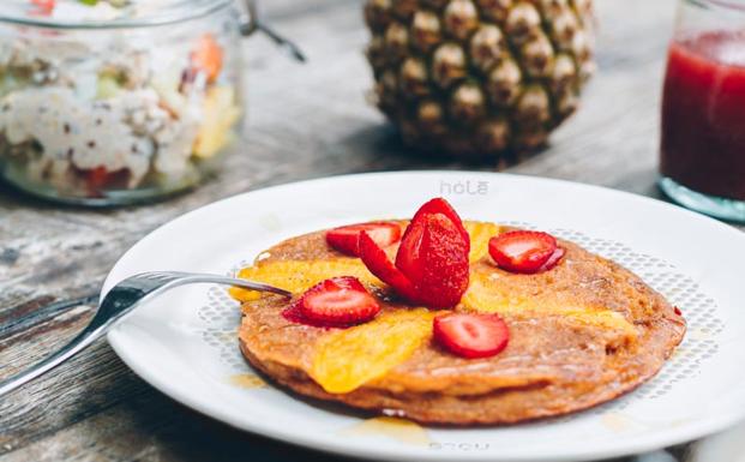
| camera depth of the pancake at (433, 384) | 20.0 in |
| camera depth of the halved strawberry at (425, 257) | 21.9 in |
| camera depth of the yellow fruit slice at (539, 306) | 22.3 in |
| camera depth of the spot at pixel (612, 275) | 23.6 in |
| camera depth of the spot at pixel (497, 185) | 27.3 in |
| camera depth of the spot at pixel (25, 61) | 27.7 in |
